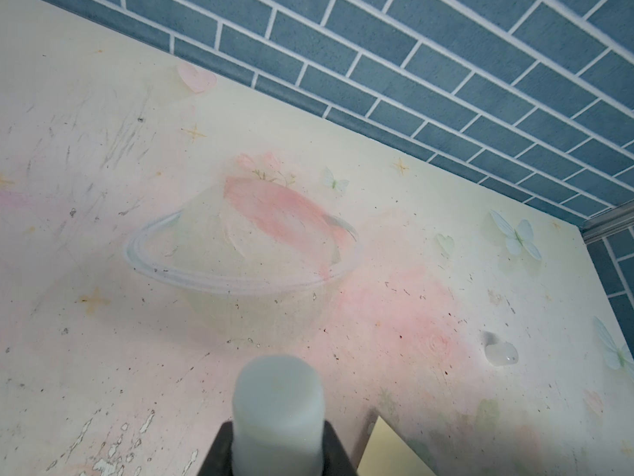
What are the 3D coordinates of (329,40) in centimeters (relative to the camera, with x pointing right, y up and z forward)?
(1.1, 24.7, 42.5)

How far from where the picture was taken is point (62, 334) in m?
0.201

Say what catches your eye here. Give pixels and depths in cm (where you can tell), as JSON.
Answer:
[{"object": "small clear blob", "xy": [500, 353]}, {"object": "white glue stick tube", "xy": [278, 413], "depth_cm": 6.3}]

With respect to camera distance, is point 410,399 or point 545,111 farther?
point 545,111

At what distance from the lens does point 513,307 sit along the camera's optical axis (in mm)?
486

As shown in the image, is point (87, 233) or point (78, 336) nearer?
point (78, 336)

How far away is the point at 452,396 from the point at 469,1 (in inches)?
17.06

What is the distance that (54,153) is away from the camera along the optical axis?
0.262 meters

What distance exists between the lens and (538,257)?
0.582 m

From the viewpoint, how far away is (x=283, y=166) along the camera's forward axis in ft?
1.302

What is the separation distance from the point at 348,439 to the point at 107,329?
0.241 meters

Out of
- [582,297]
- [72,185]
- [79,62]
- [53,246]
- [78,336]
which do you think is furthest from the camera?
[582,297]

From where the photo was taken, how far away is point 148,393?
0.212m

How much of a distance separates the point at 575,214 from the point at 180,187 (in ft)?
2.603

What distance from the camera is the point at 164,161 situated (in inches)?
12.45

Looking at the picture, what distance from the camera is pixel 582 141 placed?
557mm

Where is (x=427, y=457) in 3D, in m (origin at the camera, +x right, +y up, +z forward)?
(0.113, -0.214, 0.305)

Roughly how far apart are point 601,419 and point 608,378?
0.080 m
